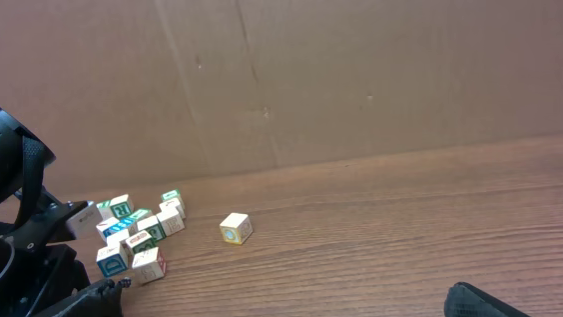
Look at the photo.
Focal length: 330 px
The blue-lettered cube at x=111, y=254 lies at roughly 43 centimetres from the camera.
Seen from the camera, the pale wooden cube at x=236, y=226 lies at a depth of 43 centimetres.
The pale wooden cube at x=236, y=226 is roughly 5 centimetres across.
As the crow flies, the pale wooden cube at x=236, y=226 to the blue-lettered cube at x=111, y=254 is 17 centimetres.
